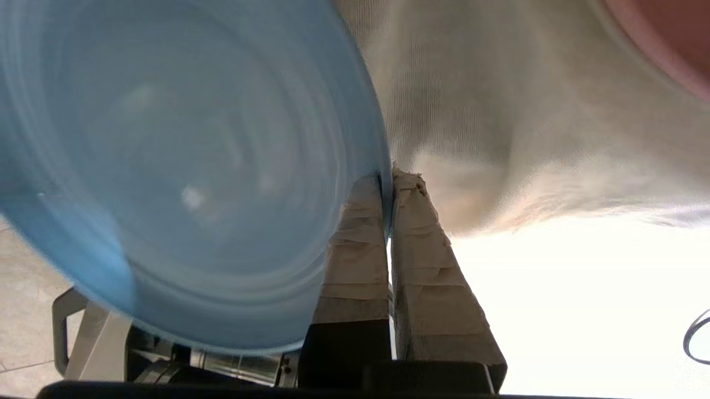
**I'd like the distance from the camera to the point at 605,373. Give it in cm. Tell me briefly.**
The camera is 72 cm from the point at 605,373.

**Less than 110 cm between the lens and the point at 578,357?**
Yes.

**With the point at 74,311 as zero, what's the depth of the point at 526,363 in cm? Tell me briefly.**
18 cm more distance.

